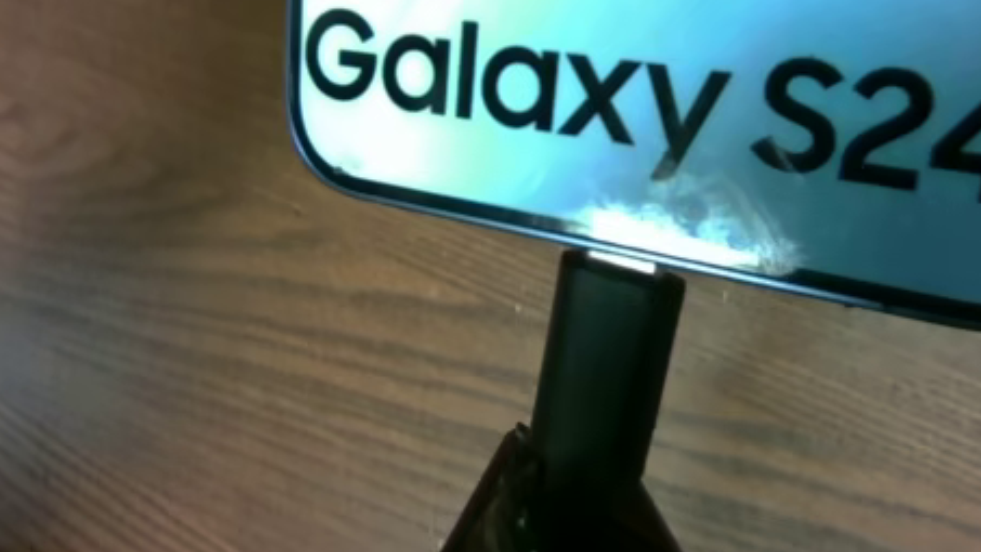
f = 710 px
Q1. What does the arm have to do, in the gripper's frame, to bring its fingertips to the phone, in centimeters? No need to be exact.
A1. right 2 cm, then up 6 cm, then back 2 cm

